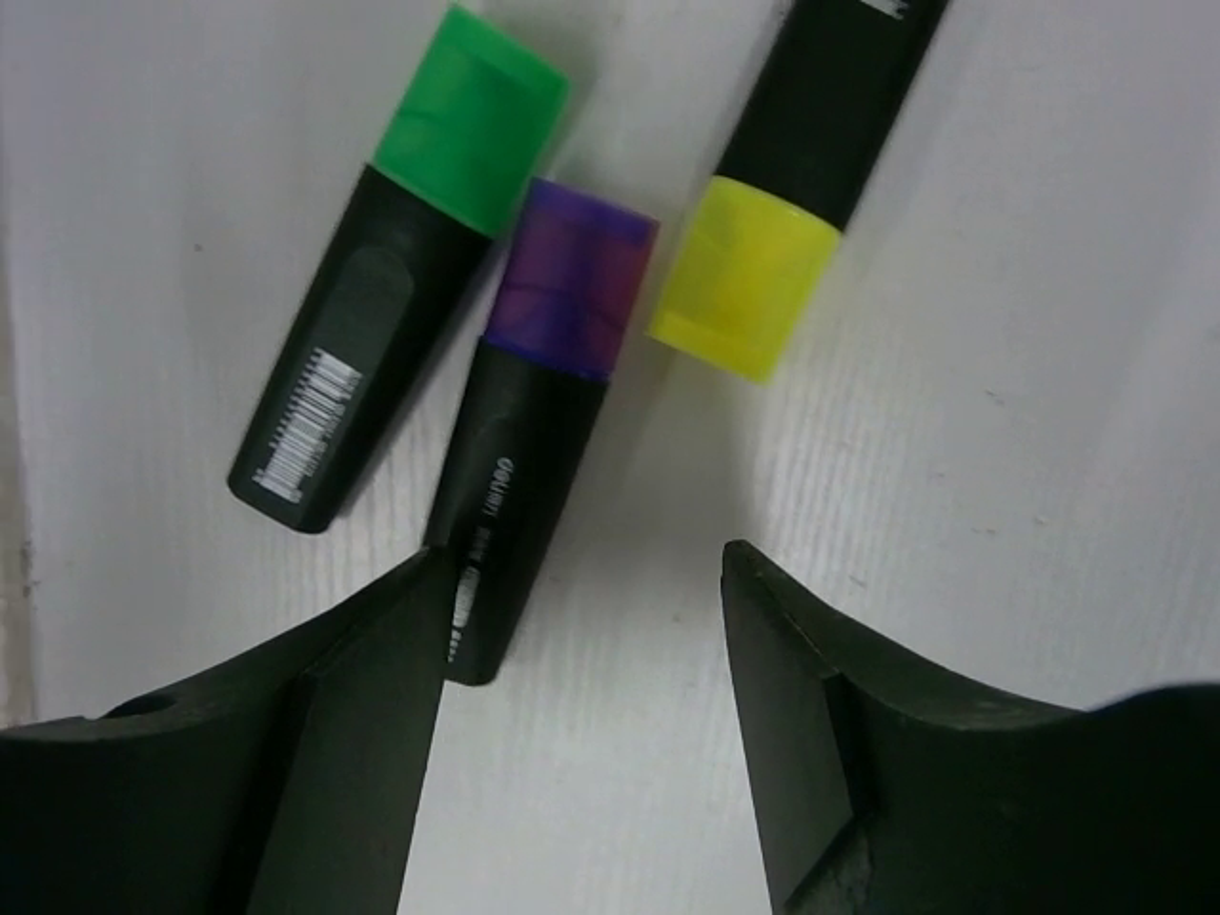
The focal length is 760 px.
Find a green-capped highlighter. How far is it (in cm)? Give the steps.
Position in the image: (443, 182)
Opposite edges: (269, 516), (516, 45)
Size in pixels = sqrt((516 - 269)^2 + (516 - 45)^2) = 532 px
Real size ≈ 10.2 cm
Distance = focal length * real size / size in pixels = 760 * 10.2 / 532 = 14.6 cm
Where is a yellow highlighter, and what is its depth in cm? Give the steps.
Position in the image: (793, 170)
Opposite edges: (732, 137), (858, 196)
Size in pixels = sqrt((858 - 732)^2 + (196 - 137)^2) = 139 px
Real size ≈ 2.6 cm
Distance = focal length * real size / size in pixels = 760 * 2.6 / 139 = 14.2 cm
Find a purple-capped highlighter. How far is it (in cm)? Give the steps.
Position in the image: (578, 258)
Opposite edges: (457, 416), (580, 457)
Size in pixels = sqrt((580 - 457)^2 + (457 - 416)^2) = 130 px
Real size ≈ 2.6 cm
Distance = focal length * real size / size in pixels = 760 * 2.6 / 130 = 15.2 cm
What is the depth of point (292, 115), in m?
0.147
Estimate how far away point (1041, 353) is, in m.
0.154
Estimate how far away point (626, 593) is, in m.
0.168
